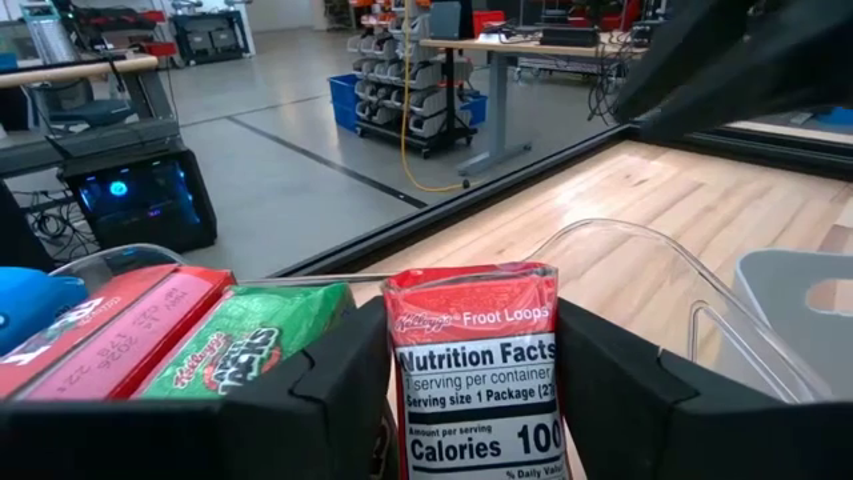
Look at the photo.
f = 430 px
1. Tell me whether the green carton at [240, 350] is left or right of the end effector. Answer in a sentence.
The side of the gripper that the green carton at [240, 350] is on is the left.
